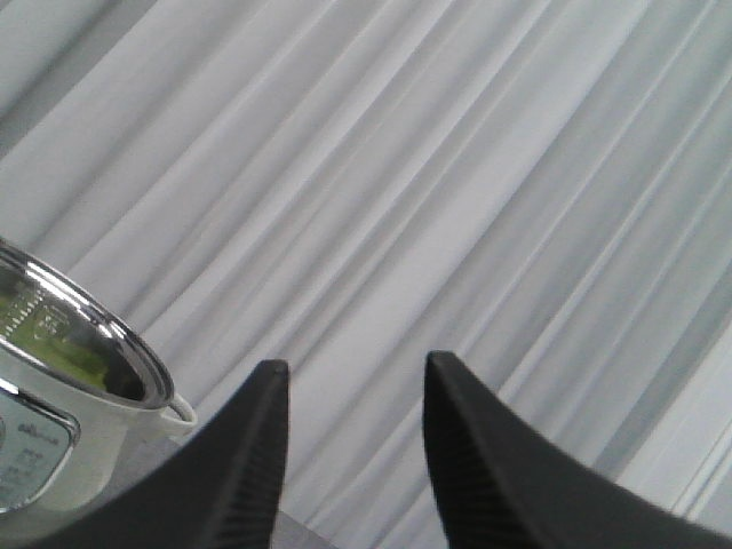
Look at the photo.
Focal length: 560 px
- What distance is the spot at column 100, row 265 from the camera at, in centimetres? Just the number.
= 73.3
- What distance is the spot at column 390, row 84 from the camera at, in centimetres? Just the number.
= 84.8
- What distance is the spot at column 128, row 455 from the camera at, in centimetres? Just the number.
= 40.4
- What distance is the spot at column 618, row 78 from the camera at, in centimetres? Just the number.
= 92.4
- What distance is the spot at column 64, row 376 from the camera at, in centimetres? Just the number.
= 32.6
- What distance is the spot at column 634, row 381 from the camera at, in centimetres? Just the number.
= 97.3
